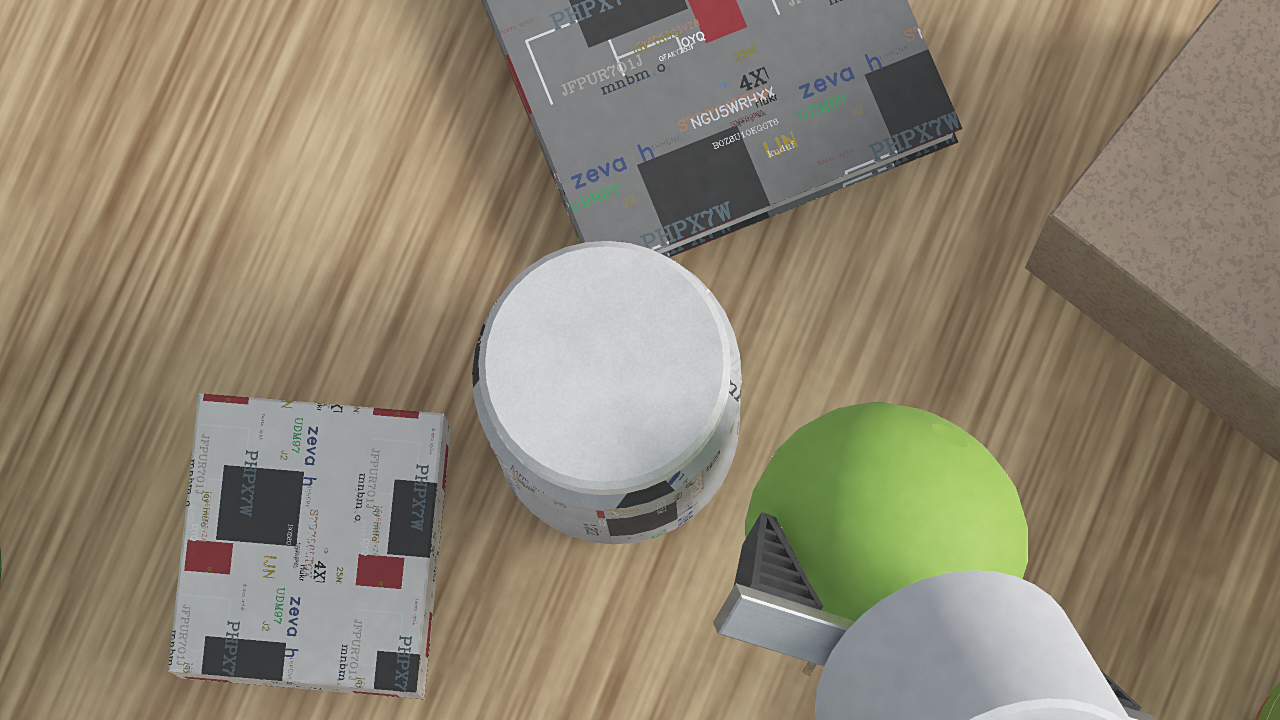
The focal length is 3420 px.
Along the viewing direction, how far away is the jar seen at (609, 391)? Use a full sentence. The estimated depth of the jar seen at (609, 391) from the camera is 932 mm.
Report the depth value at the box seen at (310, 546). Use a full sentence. The range from the camera to the box seen at (310, 546) is 1008 mm.
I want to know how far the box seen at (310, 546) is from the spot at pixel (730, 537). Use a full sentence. Between the box seen at (310, 546) and the spot at pixel (730, 537), the distance is 127 mm.
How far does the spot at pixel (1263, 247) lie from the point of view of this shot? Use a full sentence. The spot at pixel (1263, 247) is at a depth of 967 mm.
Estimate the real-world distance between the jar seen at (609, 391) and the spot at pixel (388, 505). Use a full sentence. Taking depth into account, the jar seen at (609, 391) and the spot at pixel (388, 505) are 107 mm apart.
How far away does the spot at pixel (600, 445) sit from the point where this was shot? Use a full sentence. The distance from the camera to the spot at pixel (600, 445) is 930 mm.
